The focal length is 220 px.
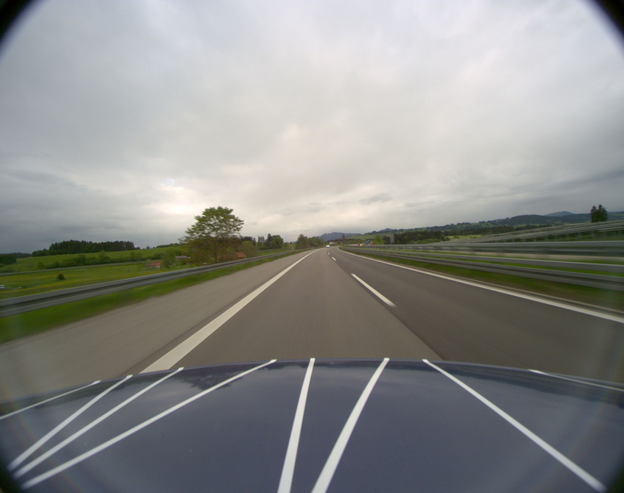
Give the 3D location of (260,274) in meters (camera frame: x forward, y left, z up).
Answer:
(13.40, 3.22, -1.57)

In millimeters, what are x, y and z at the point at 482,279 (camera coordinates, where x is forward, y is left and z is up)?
(8335, -6448, -1175)

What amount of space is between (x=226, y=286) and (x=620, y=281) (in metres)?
12.3

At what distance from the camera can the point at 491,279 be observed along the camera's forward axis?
8053 millimetres

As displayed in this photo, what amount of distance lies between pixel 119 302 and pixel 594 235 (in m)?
71.3

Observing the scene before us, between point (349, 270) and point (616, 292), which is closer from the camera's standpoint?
point (616, 292)

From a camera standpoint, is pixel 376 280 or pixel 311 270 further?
pixel 311 270

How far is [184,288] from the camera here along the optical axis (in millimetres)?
8972

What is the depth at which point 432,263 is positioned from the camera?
485 inches

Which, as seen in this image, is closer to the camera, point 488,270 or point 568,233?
point 488,270

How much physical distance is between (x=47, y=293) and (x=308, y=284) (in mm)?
81534

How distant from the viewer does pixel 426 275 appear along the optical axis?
11.1m

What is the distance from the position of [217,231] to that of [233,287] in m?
20.9

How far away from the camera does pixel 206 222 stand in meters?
25.6

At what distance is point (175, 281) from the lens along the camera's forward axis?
8575 mm

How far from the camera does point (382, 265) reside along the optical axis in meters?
16.5

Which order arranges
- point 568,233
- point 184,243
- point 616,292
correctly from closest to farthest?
1. point 616,292
2. point 184,243
3. point 568,233

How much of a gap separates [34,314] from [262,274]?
9.44m

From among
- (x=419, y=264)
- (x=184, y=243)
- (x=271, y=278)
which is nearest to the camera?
(x=271, y=278)

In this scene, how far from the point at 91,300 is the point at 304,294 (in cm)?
562

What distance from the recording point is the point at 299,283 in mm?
9901

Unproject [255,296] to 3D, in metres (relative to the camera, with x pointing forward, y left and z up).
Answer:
(7.50, 1.99, -1.63)

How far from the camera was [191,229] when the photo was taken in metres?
25.4
